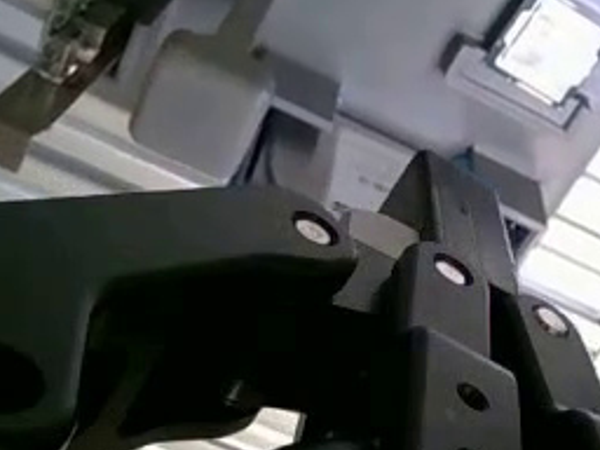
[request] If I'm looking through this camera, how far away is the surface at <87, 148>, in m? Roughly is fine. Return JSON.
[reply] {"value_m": 0.41}
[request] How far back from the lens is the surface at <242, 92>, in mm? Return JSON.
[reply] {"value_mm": 228}
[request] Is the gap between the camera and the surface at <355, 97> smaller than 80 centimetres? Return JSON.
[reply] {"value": true}
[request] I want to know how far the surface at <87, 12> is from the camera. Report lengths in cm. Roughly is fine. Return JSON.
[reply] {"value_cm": 32}
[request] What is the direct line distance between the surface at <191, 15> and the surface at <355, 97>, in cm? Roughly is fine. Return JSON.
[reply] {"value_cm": 7}
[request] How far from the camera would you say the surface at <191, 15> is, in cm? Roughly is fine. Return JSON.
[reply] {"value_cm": 36}
